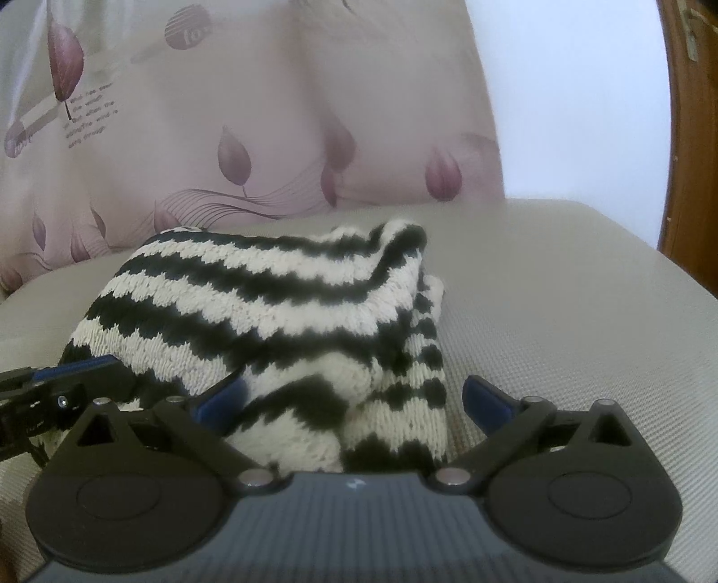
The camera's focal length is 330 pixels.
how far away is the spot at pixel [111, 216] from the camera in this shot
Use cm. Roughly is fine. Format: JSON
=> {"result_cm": 44}
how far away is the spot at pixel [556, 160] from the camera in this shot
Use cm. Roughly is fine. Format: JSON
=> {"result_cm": 43}
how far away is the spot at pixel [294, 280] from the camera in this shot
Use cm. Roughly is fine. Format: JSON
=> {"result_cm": 17}
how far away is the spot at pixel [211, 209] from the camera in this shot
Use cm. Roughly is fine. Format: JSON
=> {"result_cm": 47}
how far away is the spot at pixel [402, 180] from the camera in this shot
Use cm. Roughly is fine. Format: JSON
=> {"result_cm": 44}
